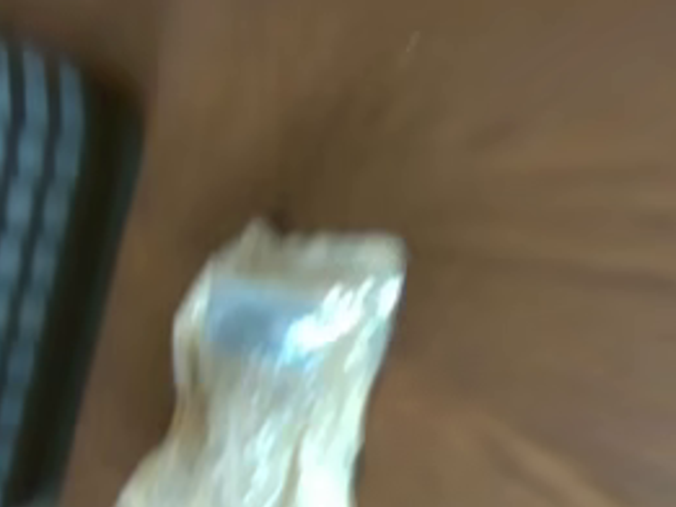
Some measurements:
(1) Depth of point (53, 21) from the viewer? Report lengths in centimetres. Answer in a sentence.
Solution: I'd say 77.3 cm.
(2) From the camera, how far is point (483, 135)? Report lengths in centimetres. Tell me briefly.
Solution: Around 36.6 cm.
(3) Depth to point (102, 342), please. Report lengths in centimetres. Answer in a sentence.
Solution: It's 62.7 cm away.
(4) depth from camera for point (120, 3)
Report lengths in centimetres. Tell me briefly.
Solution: 67.1 cm or so.
